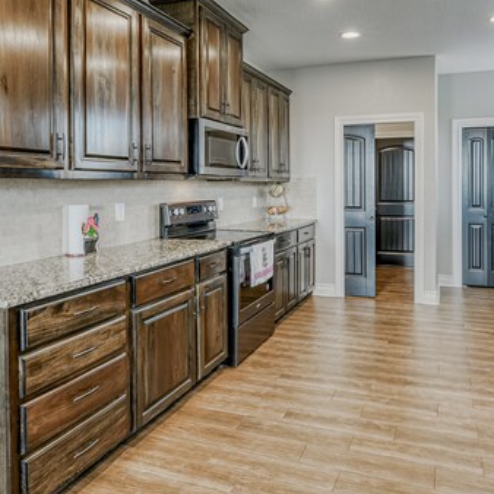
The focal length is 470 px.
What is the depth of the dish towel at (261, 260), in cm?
379.3
